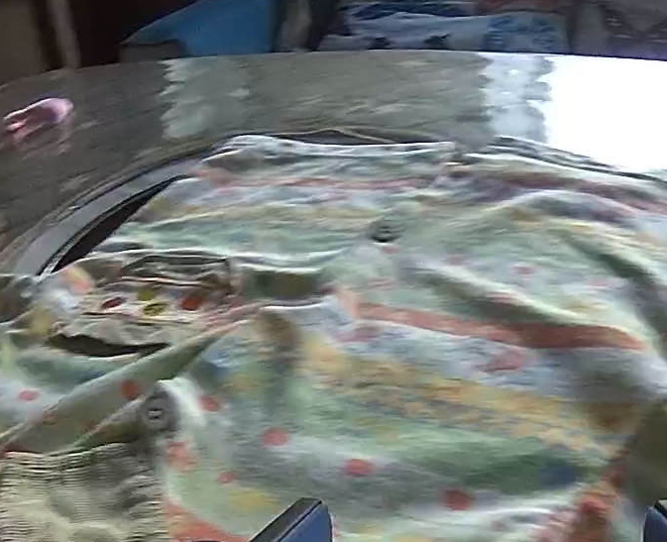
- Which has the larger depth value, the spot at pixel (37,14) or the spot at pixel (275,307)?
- When the spot at pixel (37,14) and the spot at pixel (275,307) are compared by camera distance, the farther is the spot at pixel (37,14).
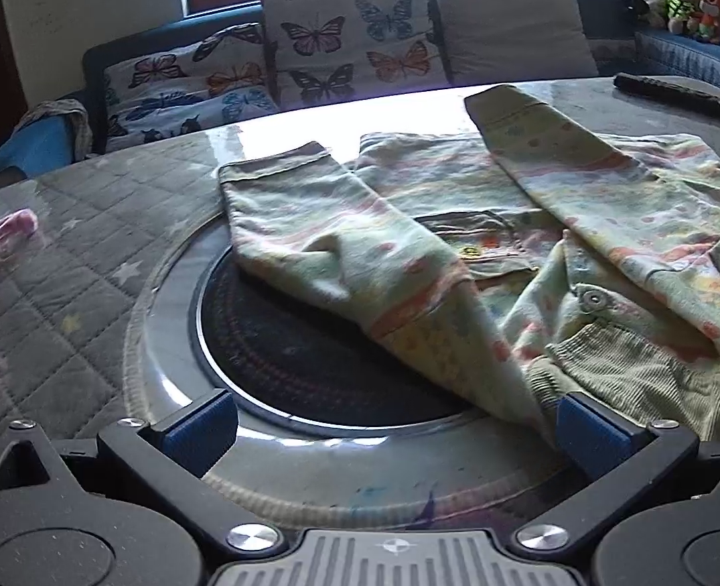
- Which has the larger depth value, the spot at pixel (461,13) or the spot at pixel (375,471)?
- When the spot at pixel (461,13) and the spot at pixel (375,471) are compared by camera distance, the farther is the spot at pixel (461,13).
